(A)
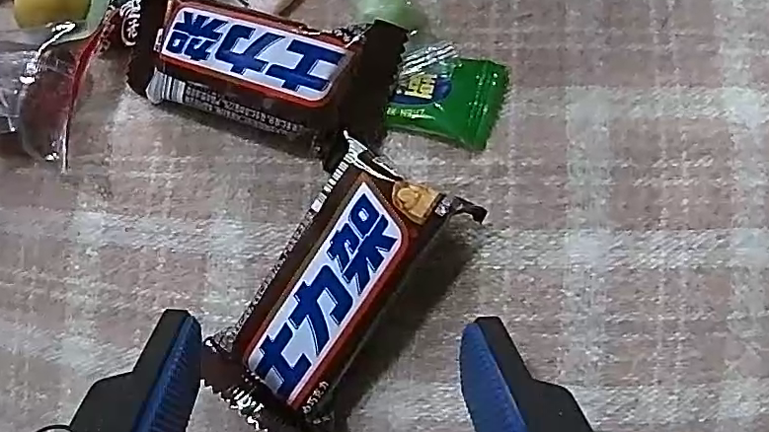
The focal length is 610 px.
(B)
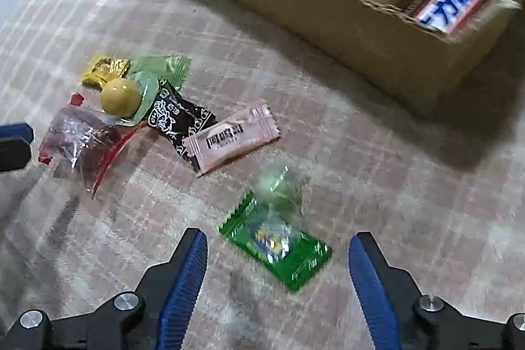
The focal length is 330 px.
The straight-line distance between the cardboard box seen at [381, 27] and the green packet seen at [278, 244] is 9.8 centimetres.
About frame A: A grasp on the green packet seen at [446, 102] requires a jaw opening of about 2.8 centimetres.
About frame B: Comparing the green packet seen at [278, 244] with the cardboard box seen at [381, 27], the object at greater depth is the green packet.
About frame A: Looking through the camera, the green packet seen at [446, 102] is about 15.4 centimetres away.
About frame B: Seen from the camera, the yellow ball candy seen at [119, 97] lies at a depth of 18.5 centimetres.
